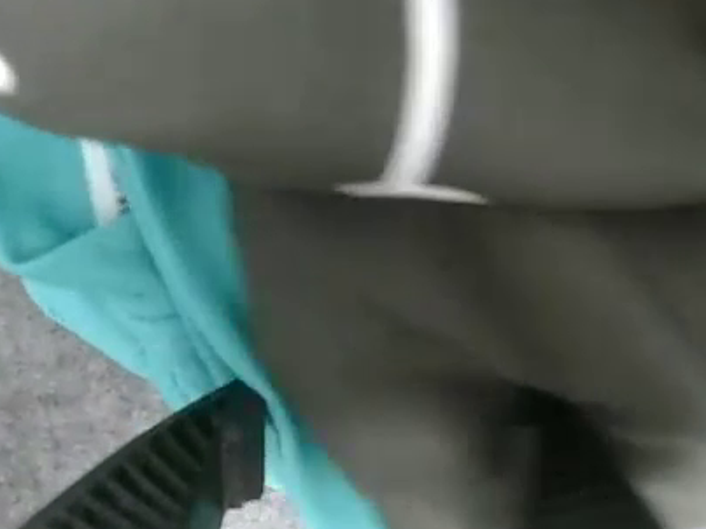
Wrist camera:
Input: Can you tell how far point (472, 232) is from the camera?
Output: approximately 11.8 centimetres
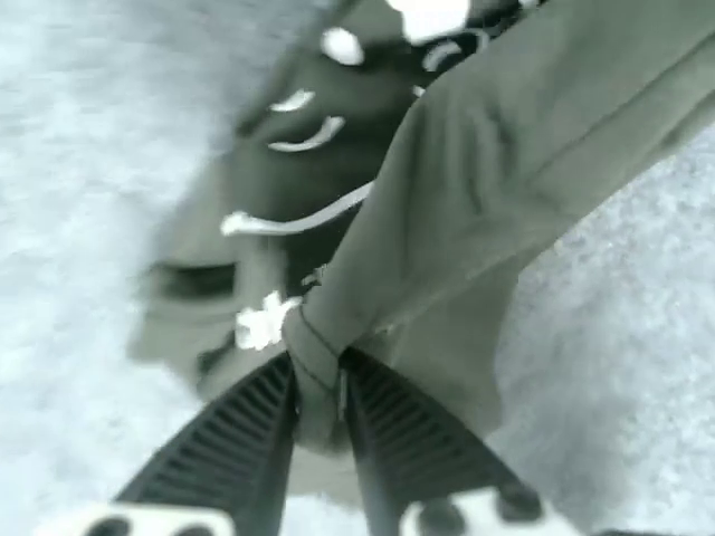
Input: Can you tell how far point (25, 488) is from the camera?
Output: approximately 23.4 centimetres
